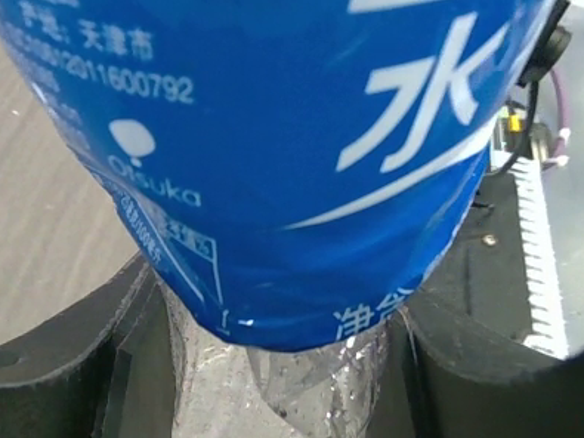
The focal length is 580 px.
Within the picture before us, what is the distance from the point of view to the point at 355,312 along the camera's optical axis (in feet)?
0.27

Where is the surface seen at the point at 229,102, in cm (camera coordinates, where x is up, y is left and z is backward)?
(1.0, 0.6, -5.1)

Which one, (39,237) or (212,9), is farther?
(39,237)

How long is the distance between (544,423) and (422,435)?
0.03 metres

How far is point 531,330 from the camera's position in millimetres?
405

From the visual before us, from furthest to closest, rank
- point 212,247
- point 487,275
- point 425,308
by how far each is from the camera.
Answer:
1. point 487,275
2. point 425,308
3. point 212,247

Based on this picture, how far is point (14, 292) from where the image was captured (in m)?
0.34

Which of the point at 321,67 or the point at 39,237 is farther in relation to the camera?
the point at 39,237

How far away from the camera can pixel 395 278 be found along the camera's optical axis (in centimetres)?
8.0

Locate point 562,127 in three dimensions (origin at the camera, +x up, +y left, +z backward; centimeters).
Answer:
(8.3, -24.7, -52.8)

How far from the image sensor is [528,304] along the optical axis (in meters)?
0.42

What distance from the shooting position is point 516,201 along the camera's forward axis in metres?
0.47

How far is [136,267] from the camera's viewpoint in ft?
0.40

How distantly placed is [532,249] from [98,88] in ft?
1.46

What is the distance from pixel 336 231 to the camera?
0.07m

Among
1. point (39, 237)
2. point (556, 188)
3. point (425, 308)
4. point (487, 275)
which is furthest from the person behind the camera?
point (556, 188)

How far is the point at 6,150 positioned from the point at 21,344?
0.36 meters

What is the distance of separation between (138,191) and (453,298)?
14.57 inches

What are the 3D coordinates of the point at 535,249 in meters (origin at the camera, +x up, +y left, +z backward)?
(-0.023, -0.186, -0.449)

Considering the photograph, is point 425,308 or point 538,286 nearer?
point 425,308

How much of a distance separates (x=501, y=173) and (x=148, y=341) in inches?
17.38

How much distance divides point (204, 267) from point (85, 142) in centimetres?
2.1

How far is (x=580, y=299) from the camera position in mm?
431
